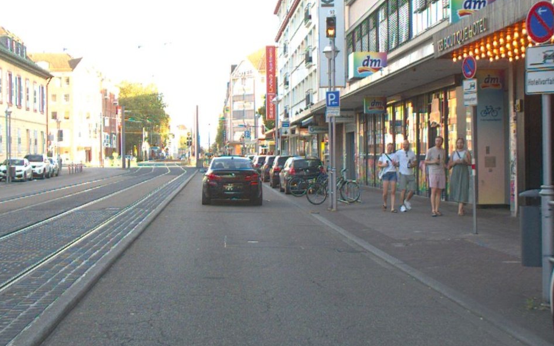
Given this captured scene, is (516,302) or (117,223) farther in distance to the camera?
(117,223)

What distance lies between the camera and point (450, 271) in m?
12.6

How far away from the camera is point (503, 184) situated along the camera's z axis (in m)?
25.0

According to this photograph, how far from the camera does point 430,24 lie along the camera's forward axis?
2949 cm

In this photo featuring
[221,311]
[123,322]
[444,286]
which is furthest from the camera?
[444,286]

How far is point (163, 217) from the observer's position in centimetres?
2342

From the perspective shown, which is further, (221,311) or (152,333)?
(221,311)

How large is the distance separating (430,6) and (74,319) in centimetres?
2267

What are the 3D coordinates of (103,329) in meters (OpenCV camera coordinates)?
(-1.55, 1.33, 8.42)

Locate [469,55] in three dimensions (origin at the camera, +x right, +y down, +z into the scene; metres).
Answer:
(4.18, -2.45, 20.91)

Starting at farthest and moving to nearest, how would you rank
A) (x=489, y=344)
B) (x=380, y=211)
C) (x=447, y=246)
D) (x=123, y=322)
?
(x=380, y=211), (x=447, y=246), (x=123, y=322), (x=489, y=344)

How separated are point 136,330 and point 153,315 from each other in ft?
2.34

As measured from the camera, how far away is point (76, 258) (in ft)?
43.9

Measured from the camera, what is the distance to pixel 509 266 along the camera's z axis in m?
12.9

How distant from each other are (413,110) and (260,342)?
27.7 m

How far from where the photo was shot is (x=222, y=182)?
2831 centimetres

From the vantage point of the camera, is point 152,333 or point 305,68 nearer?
point 152,333

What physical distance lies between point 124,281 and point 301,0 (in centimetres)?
6151

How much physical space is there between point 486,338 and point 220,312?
2.55m

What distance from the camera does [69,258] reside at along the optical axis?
13.5 meters

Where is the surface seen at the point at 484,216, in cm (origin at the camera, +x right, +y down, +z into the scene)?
(475, 94, 2200)

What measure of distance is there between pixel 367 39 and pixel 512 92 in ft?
65.2

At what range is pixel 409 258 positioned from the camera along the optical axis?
47.1 ft
